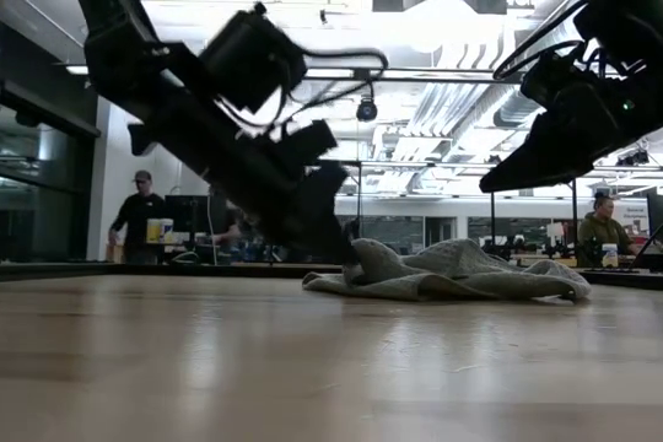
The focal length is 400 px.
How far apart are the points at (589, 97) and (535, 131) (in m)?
0.066
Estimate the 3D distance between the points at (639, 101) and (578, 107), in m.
0.092
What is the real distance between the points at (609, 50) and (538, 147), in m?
0.111
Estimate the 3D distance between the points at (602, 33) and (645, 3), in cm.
3.6
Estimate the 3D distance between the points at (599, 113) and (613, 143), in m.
0.024
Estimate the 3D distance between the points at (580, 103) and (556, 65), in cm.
7.5
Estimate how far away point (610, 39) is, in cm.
36.3
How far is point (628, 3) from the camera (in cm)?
34.5
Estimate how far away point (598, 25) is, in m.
0.367
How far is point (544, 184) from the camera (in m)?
0.413
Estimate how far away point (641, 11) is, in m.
0.342
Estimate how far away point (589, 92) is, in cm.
30.1
